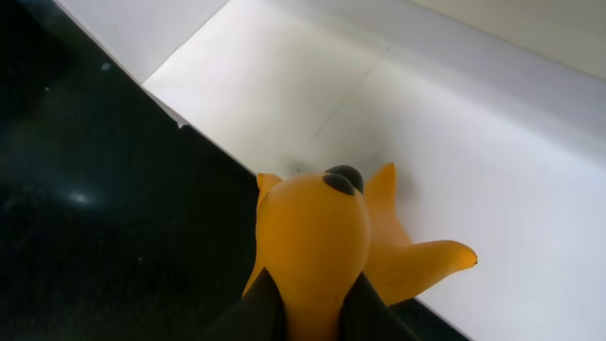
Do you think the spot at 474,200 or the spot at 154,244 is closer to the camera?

the spot at 474,200

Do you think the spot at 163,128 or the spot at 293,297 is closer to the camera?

the spot at 293,297

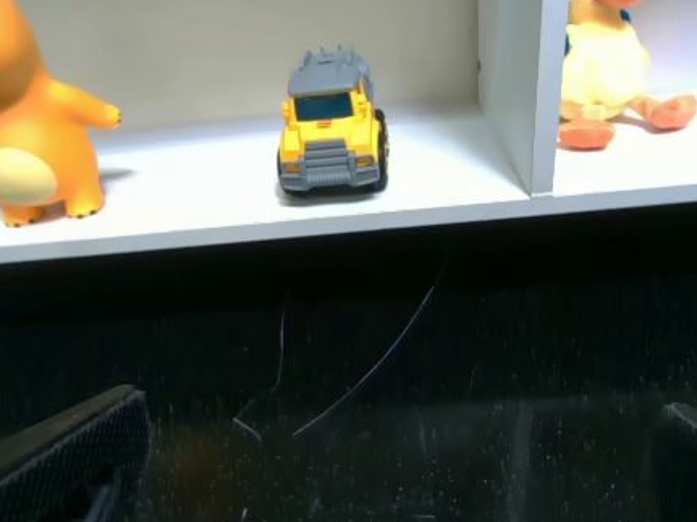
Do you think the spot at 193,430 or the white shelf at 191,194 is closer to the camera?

the spot at 193,430

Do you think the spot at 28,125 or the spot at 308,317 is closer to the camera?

the spot at 28,125

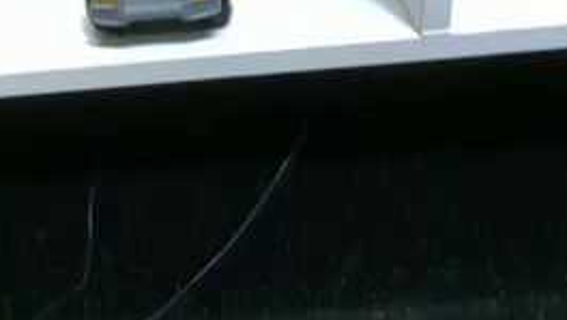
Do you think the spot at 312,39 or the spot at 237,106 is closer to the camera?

the spot at 312,39

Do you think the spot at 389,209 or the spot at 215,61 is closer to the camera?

the spot at 215,61

